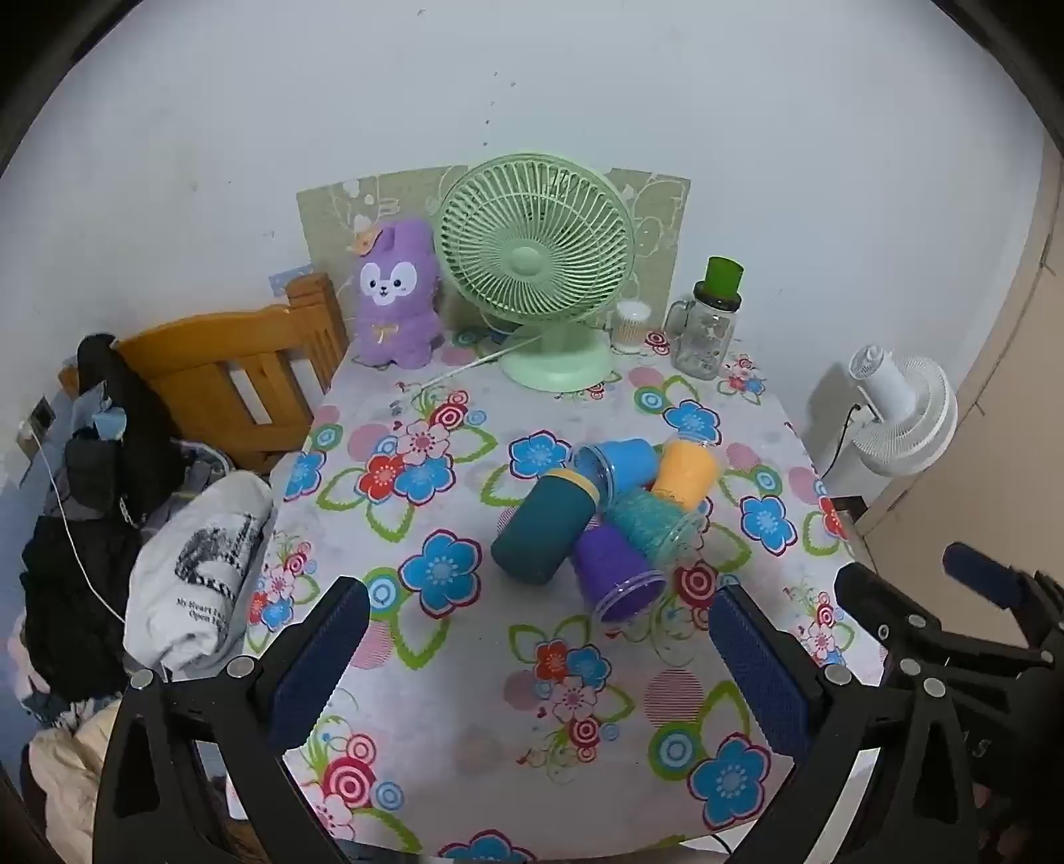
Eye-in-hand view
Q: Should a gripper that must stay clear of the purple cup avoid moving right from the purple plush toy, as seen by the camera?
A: yes
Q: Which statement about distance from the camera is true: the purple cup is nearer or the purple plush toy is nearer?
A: the purple cup is nearer
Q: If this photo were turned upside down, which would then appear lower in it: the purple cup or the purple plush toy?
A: the purple plush toy
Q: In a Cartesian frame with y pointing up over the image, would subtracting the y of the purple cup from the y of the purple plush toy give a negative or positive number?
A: positive
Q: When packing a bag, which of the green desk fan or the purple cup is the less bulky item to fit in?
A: the purple cup
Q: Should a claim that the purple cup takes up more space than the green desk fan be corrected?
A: yes
